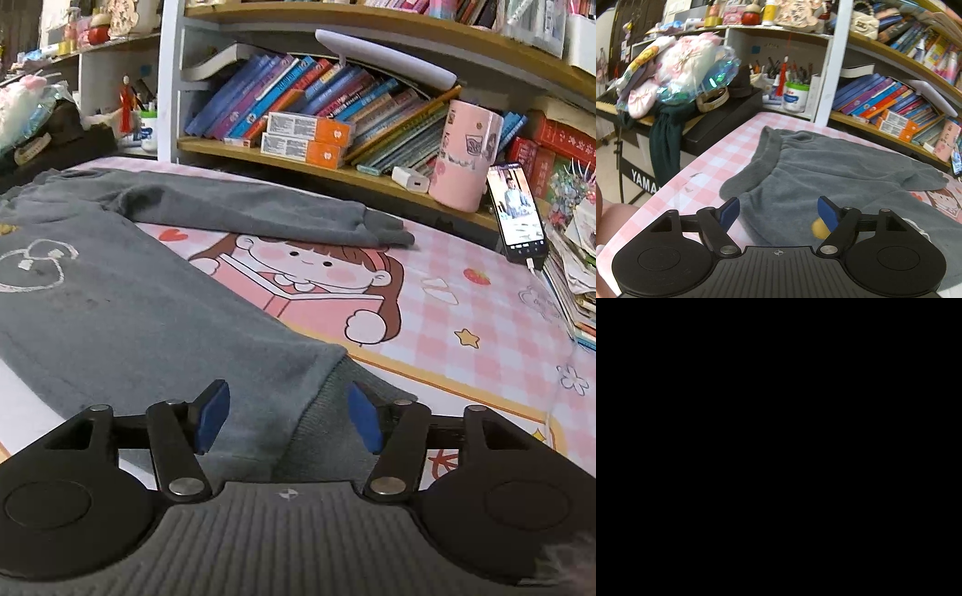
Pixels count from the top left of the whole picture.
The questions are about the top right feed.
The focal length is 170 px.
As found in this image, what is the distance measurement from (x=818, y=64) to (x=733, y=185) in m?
0.699

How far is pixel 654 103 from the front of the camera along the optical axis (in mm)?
292

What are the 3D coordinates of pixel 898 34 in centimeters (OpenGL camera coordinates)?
(42.4, 43.7, -37.4)

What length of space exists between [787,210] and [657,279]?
0.554 ft

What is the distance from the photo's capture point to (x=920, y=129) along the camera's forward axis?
1.601ft

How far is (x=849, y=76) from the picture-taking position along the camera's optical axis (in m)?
0.471

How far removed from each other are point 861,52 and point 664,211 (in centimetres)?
70.6

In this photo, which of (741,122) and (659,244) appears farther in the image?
(741,122)

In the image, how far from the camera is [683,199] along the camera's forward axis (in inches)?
7.54

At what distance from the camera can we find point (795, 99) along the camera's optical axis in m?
0.567

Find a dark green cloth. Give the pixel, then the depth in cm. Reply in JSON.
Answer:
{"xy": [665, 146], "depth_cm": 29.9}

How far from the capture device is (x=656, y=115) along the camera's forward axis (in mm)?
307

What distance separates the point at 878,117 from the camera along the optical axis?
0.525m

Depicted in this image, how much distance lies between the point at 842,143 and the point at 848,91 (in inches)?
9.84

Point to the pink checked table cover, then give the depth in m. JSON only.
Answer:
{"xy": [724, 151], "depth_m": 0.305}

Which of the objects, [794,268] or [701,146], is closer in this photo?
[794,268]

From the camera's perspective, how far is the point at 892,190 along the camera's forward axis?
0.249 m

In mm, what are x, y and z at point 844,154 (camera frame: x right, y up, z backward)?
(127, 6, -316)
